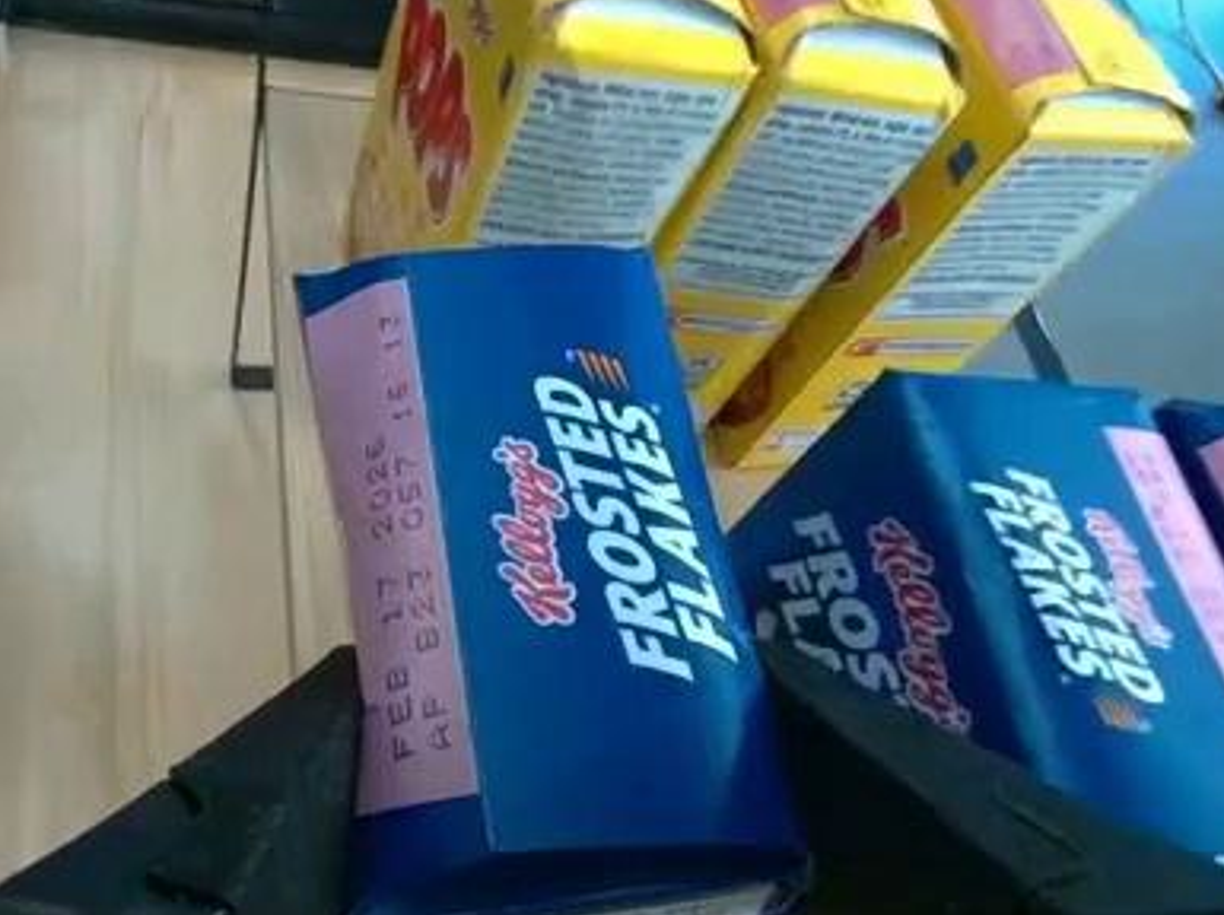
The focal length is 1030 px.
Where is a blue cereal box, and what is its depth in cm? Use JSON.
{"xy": [573, 795], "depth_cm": 8.4}
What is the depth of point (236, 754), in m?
0.079
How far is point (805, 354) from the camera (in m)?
0.239
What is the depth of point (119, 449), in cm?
40.0
